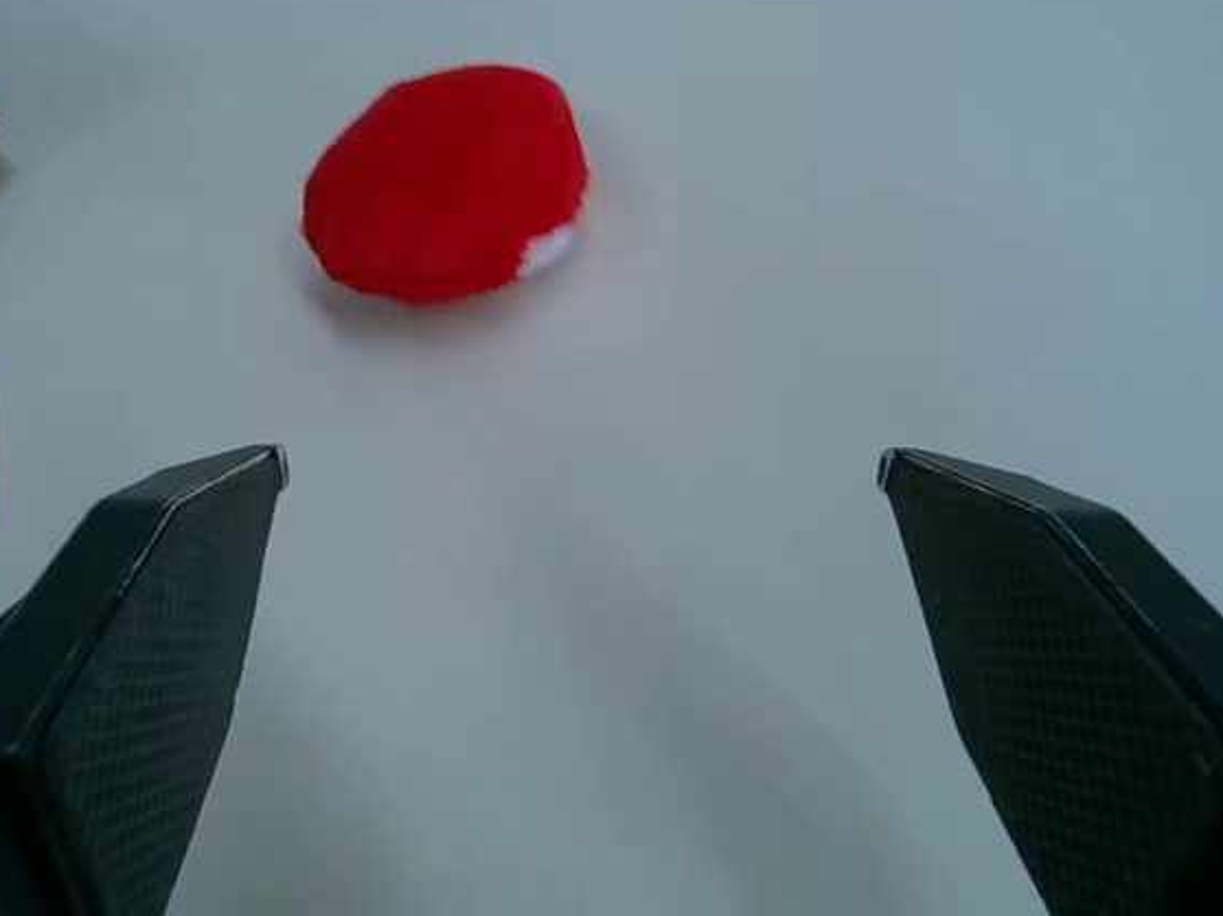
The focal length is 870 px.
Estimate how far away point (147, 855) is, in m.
0.066
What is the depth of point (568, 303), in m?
0.206
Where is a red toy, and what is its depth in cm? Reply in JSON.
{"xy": [450, 180], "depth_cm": 18.6}
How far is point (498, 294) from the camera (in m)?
0.208
